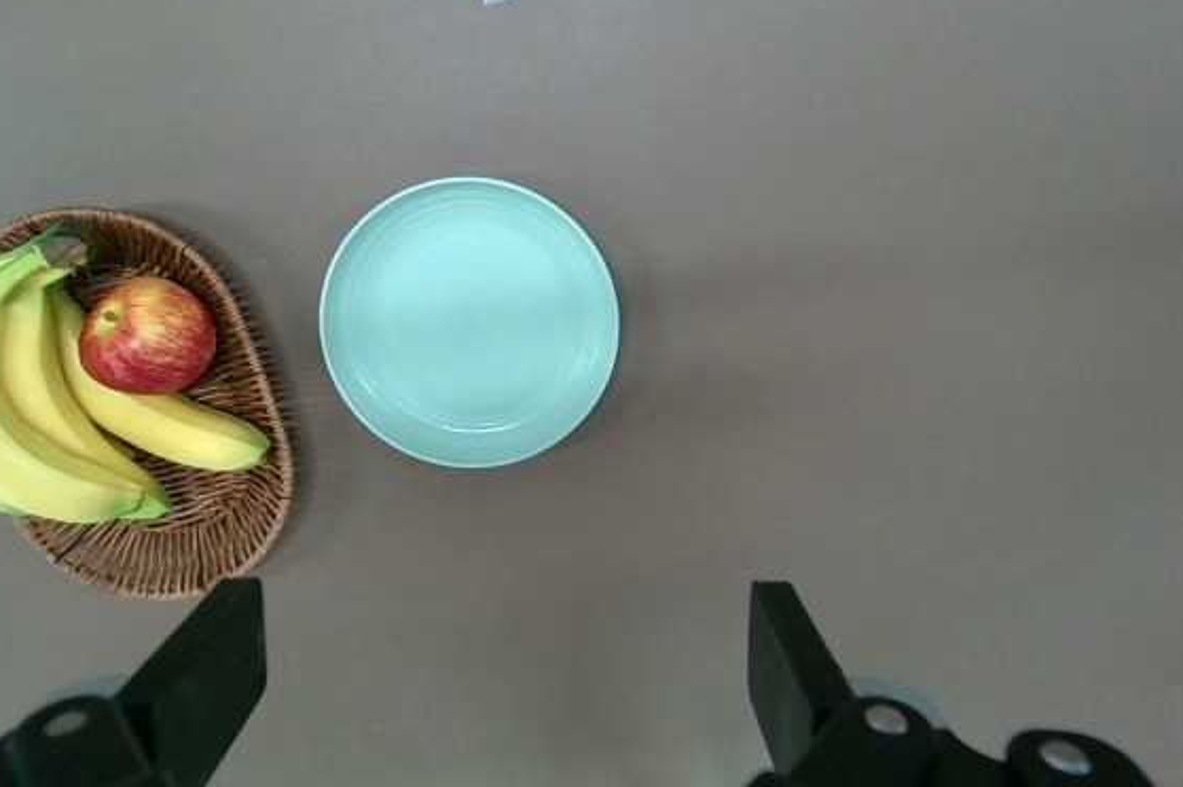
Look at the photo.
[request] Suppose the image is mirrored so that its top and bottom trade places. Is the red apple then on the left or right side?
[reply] Left.
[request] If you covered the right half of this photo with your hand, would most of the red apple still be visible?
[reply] Yes.
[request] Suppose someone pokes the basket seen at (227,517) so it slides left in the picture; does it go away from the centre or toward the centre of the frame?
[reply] Away from the centre.
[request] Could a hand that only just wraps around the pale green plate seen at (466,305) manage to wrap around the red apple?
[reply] Yes.
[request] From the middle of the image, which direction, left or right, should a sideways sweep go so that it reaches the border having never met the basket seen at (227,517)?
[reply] Right.
